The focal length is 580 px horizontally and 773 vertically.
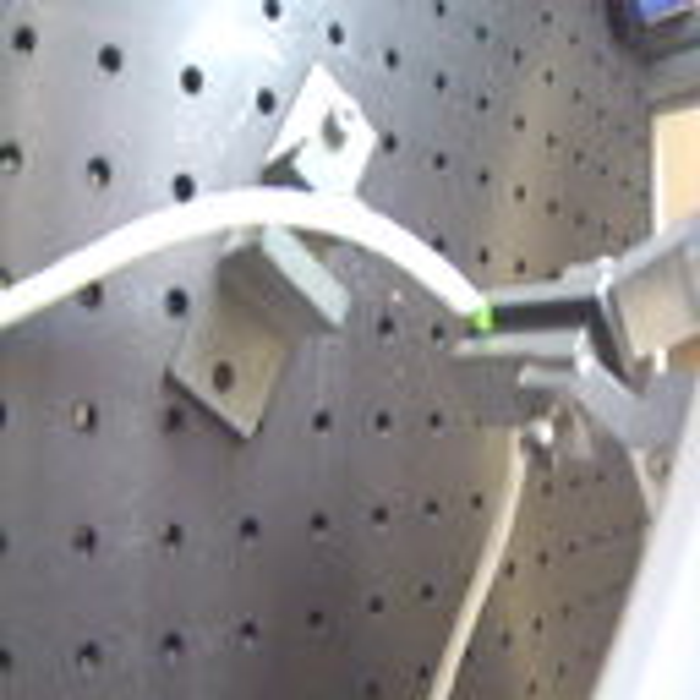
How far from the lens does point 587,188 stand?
27.1 cm

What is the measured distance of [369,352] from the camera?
0.190 metres

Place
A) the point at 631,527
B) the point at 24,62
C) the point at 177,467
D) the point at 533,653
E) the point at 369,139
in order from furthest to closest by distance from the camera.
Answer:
the point at 631,527 → the point at 533,653 → the point at 369,139 → the point at 177,467 → the point at 24,62

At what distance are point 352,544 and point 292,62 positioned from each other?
119 millimetres

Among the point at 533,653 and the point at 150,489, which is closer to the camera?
the point at 150,489

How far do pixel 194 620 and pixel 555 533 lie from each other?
0.174 m

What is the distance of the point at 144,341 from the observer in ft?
0.479

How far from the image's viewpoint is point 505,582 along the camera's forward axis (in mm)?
234

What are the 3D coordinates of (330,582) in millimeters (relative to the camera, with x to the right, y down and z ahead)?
(-8, 56, 181)

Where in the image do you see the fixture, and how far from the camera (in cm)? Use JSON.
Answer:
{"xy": [259, 325], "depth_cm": 16.2}

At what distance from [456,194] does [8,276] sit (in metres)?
0.156

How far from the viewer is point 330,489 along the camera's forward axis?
0.181 metres

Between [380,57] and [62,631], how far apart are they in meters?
0.170

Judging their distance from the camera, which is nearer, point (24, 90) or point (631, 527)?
point (24, 90)

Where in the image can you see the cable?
(139, 248)

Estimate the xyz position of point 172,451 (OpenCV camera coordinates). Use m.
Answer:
(-0.050, 0.020, 0.151)

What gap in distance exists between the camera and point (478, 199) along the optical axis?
0.727ft

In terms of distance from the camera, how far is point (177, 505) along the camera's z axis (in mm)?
151

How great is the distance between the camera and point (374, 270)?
19.1cm
